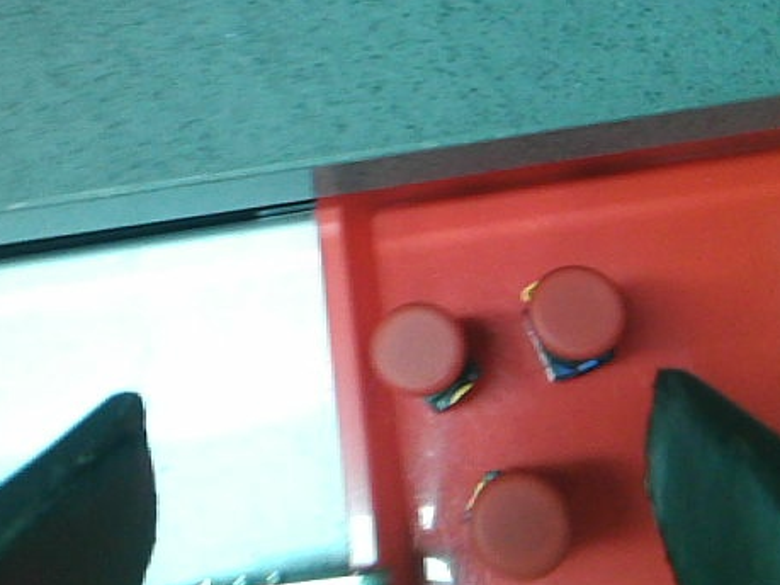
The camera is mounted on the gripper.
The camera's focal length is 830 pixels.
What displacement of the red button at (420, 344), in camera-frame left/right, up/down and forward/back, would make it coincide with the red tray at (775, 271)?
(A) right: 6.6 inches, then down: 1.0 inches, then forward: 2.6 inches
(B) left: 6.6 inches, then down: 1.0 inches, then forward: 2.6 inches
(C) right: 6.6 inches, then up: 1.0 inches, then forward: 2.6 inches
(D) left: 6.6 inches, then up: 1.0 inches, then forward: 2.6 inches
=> C
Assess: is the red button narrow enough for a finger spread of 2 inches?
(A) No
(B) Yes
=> B
